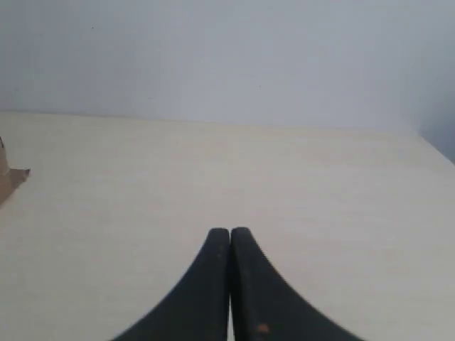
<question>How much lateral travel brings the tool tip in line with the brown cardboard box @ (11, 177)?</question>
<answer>left 28 cm</answer>
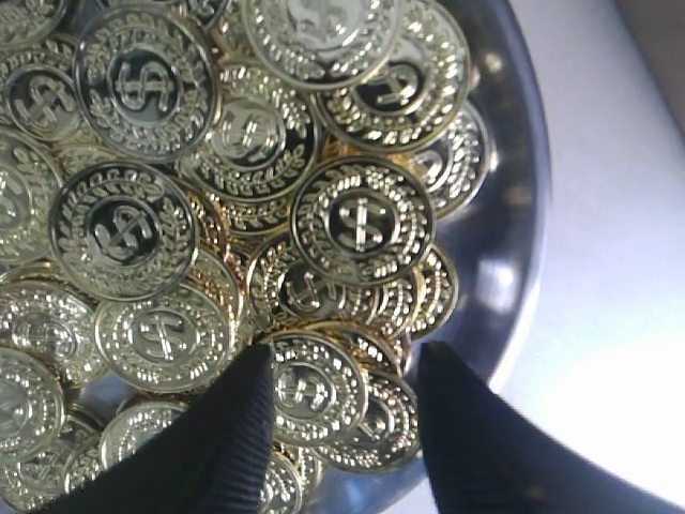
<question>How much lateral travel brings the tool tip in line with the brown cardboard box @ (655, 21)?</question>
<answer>right 6 cm</answer>
